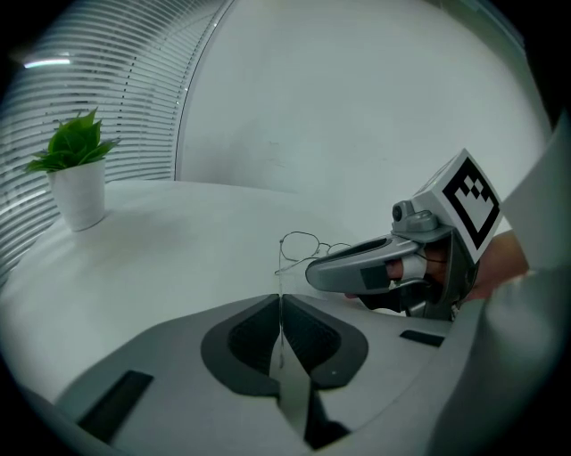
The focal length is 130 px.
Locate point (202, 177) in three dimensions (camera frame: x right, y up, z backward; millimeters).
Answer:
(-450, 277, -650)

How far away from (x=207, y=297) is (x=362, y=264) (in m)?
0.14

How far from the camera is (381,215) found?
1.879 ft

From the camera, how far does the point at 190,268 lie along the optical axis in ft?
0.44

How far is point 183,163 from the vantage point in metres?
0.52

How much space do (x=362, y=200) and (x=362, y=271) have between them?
61.3 centimetres

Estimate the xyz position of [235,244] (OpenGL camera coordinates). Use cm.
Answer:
(-7.6, -2.6, -19.9)

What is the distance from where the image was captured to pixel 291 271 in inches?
7.25

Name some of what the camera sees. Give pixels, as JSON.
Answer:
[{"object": "green leafy plant", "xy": [71, 147]}, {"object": "small white pot", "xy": [78, 193]}]

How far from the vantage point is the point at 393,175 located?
0.51 m

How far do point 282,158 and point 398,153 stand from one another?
57.6 cm

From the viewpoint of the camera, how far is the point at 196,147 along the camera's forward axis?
1.745 ft

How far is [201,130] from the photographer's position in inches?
19.66

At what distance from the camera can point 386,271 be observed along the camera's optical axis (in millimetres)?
82

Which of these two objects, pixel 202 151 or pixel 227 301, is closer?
pixel 227 301

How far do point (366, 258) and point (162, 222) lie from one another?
289 millimetres

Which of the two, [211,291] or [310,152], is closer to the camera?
[211,291]
